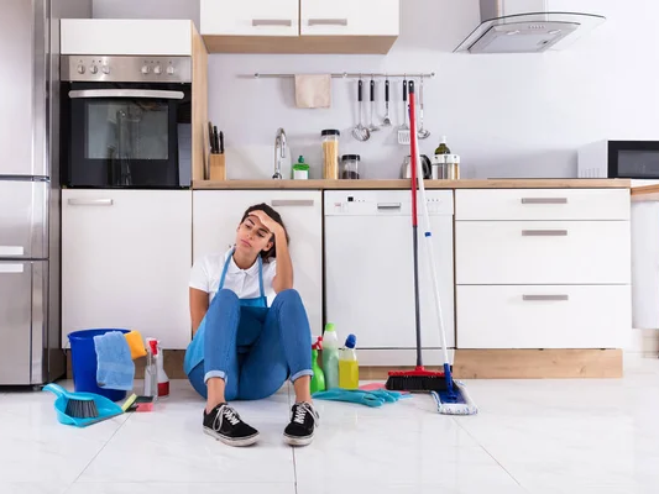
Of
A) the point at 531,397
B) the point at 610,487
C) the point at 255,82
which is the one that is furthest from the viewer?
the point at 255,82

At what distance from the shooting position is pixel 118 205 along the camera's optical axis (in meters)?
3.08

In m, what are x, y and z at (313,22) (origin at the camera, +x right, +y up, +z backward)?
(-0.07, 1.04, -3.37)

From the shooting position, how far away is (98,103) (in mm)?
3106

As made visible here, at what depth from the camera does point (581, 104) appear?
3836 mm

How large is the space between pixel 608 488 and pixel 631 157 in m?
2.17

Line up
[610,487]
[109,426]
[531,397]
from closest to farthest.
[610,487]
[109,426]
[531,397]

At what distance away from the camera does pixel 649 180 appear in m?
3.51

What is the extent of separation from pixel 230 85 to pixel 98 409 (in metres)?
1.90

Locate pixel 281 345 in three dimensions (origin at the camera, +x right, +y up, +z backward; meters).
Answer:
(-0.16, -0.34, -2.48)

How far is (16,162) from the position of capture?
287cm

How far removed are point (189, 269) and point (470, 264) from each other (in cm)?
121

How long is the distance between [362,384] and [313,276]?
0.51 metres

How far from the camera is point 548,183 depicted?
314 cm

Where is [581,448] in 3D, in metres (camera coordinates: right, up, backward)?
(0.71, -0.57, -2.07)

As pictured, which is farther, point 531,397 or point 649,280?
point 649,280

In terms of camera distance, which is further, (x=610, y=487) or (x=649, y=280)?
(x=649, y=280)

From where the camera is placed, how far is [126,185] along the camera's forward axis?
10.1ft

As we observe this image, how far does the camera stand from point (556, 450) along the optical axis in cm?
206

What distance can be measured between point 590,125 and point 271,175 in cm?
169

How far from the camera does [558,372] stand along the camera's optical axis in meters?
3.20

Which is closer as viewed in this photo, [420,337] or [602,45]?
[420,337]

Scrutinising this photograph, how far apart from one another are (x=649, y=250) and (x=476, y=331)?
4.40 ft
